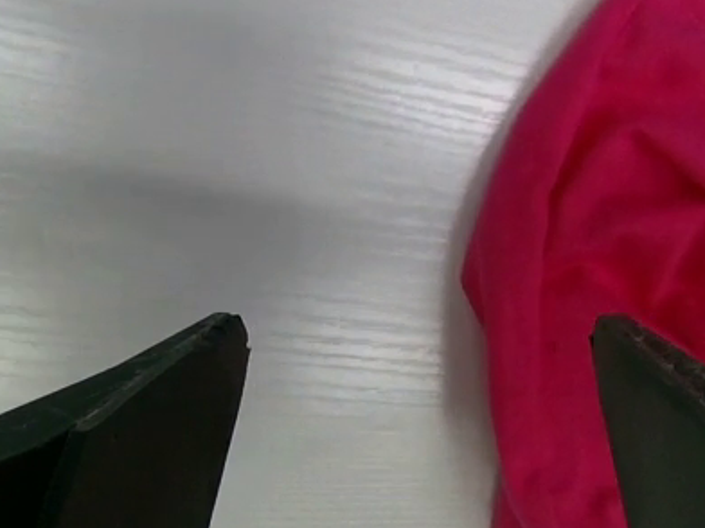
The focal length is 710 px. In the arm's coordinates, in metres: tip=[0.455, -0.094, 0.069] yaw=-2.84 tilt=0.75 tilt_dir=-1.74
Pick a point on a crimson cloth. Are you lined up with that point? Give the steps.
Crimson cloth: pixel (669, 194)
Spot straight below the gripper: (346, 264)
Offset right in the image ≈ 0.094 m
Offset up in the image ≈ 0.018 m
Image right, in the arm's axes = (cos(yaw), sin(yaw)) = (cos(-2.84), sin(-2.84)) = (-0.955, -0.297)
Image up, in the arm's axes = (-sin(yaw), cos(yaw)) = (0.297, -0.955)
Move = offset right · image right + offset up · image up = 0.094 · (-0.955, -0.297) + 0.018 · (0.297, -0.955) = (-0.084, -0.045) m
Goal = tip + move = (0.455, -0.094) + (-0.084, -0.045) = (0.371, -0.139) m
Length of the move = √((-0.084)² + (-0.045)²) = 0.095 m
Lined up (within 0.02 m)? 0.095 ≥ 0.02, so no
